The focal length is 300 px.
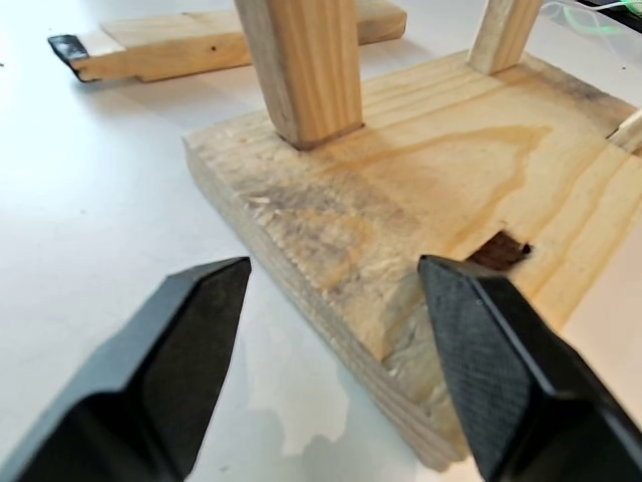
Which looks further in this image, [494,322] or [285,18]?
[285,18]

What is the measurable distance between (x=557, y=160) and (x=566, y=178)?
14 millimetres

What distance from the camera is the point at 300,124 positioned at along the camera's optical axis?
0.14m

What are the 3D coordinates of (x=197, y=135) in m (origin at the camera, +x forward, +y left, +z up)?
(0.153, 0.064, 0.060)

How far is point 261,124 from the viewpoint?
158 mm

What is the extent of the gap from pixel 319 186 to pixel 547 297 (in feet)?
0.31

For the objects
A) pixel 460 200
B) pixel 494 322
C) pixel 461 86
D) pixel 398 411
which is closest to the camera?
pixel 494 322

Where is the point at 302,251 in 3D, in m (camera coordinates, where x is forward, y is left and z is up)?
(0.111, 0.008, 0.002)

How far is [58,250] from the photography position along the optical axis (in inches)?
5.18

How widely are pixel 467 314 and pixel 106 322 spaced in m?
0.12

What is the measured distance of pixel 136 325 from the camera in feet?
0.20

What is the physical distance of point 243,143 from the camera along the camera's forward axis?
0.15 meters

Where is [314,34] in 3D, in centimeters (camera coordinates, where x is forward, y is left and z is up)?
(12.2, 0.4, 8.9)

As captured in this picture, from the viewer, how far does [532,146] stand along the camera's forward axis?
15.7 cm

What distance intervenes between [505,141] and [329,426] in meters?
0.16

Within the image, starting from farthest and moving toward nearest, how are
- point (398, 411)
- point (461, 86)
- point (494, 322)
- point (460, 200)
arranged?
point (461, 86) > point (460, 200) > point (398, 411) > point (494, 322)

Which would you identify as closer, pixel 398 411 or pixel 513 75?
pixel 398 411

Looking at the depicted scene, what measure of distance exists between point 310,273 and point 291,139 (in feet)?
0.25

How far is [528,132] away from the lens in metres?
0.17

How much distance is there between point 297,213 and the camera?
0.12m

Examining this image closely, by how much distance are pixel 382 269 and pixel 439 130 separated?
0.10 m

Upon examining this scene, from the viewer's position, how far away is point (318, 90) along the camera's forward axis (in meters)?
0.14

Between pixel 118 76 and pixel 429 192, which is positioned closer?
pixel 429 192
